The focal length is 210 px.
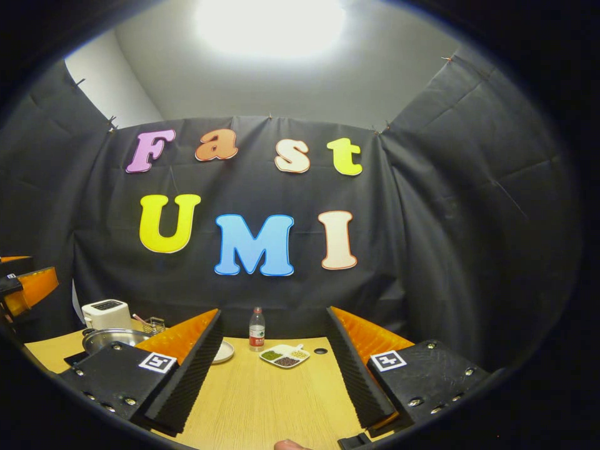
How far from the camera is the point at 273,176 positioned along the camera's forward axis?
0.950m

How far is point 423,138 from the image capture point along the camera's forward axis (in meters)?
0.759

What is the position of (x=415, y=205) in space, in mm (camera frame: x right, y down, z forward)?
(541, -105, 819)

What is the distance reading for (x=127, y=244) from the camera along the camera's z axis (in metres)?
0.720

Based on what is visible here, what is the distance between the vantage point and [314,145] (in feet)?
3.412

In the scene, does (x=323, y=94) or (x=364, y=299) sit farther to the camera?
(x=323, y=94)

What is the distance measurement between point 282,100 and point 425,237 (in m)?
2.325

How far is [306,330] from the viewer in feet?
2.597

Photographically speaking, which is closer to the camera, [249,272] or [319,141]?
[249,272]

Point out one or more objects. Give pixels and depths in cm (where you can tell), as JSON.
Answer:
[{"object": "divided dish", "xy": [285, 355], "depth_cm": 59.4}, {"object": "white toaster", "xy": [105, 314]}, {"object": "pot", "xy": [110, 337]}, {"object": "bottle", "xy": [257, 327], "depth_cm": 64.9}]

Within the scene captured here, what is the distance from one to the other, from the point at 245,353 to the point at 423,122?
4.671 feet

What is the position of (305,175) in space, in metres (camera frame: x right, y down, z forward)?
(0.031, -0.278, 0.976)

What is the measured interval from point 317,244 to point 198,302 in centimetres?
61.6

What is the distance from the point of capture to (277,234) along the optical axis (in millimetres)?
882

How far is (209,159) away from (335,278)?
91.7 centimetres

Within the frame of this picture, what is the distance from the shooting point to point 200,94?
1763 millimetres

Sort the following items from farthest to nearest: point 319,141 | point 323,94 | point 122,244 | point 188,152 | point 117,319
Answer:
point 323,94 → point 319,141 → point 188,152 → point 122,244 → point 117,319

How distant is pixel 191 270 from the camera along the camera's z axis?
77.5 centimetres
